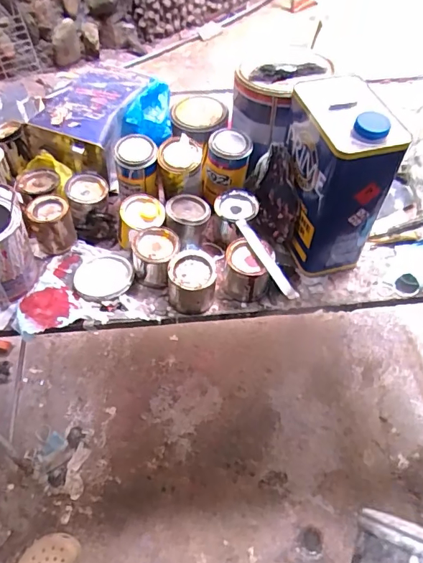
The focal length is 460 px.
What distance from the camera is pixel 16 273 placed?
65.8cm

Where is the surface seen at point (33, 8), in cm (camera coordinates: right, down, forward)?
(-78.4, -120.0, 197.0)

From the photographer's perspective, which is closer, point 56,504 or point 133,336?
point 56,504

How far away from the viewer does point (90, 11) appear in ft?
7.08

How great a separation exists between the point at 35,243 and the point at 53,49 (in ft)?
5.84

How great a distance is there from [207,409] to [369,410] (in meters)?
0.47

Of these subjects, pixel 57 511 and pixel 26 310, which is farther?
pixel 57 511

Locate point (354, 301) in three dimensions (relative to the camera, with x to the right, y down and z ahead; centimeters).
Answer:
(22.4, 3.2, 73.2)

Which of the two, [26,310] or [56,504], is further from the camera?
[56,504]

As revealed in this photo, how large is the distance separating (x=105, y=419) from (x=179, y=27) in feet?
6.54

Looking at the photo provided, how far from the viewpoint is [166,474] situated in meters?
1.20

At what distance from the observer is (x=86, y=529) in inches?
44.08

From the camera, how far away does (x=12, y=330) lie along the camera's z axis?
0.67m

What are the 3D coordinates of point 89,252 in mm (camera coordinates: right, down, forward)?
(-207, -48, 764)

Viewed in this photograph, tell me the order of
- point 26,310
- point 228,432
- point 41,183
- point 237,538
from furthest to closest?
point 228,432, point 237,538, point 41,183, point 26,310

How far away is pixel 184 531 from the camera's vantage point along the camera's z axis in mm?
1128

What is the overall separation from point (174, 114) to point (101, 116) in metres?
0.13

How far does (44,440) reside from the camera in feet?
4.05

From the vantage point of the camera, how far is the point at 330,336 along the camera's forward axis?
1.44 metres

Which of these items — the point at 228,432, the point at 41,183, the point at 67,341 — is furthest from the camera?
the point at 67,341

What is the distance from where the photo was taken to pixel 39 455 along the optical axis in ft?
3.96

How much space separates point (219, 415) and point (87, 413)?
0.37 meters

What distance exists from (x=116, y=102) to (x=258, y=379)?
2.866 feet
